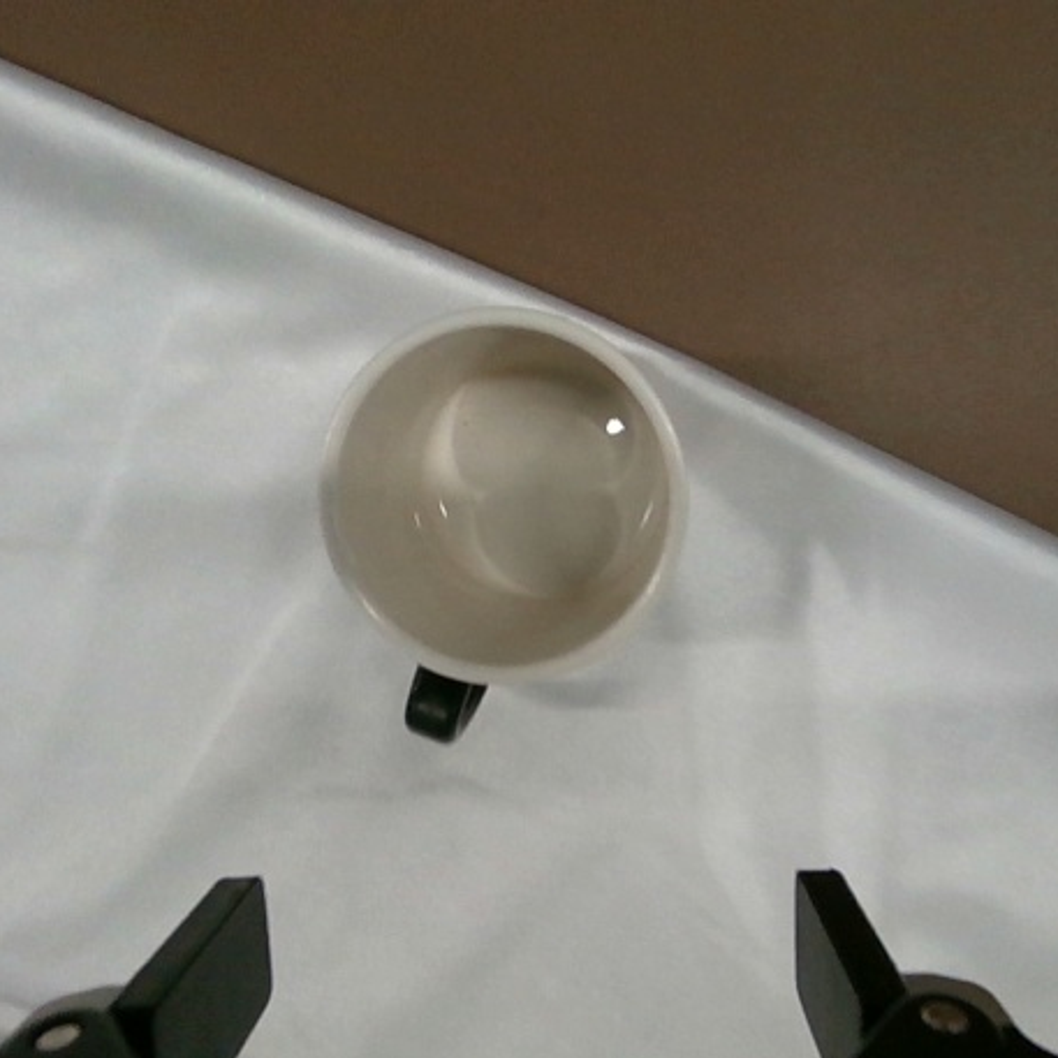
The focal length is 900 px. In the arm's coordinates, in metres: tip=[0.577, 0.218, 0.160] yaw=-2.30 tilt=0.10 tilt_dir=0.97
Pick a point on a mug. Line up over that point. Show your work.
Mug: pixel (503, 491)
Going straight down, the gripper lands at: (604, 669)
Error right in the picture ≈ -0.034 m
Error up in the picture ≈ 0.064 m
Picture right, in the arm's axes = (cos(yaw), sin(yaw)) = (cos(-2.30), sin(-2.30)) = (-0.666, -0.746)
Picture up, in the arm's axes = (-sin(yaw), cos(yaw)) = (0.746, -0.666)
Move = error right * picture right + error up * picture up = -0.034 * (-0.666, -0.746) + 0.064 * (0.746, -0.666) = (0.070, -0.017) m
New position = tip + move = (0.577, 0.218) + (0.070, -0.017) = (0.647, 0.201) m
Length of the move = sqrt(0.070^2 + (-0.017)^2) = 0.072 m
Lined up already (within 0.02 m)? 0.072 >= 0.02, so no
